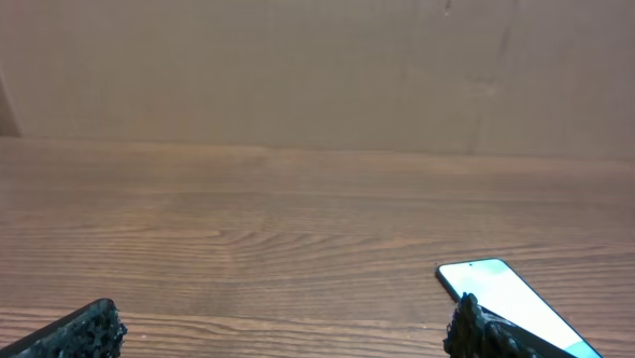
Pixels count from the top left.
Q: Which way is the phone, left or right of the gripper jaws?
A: right
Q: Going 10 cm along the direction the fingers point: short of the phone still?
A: yes
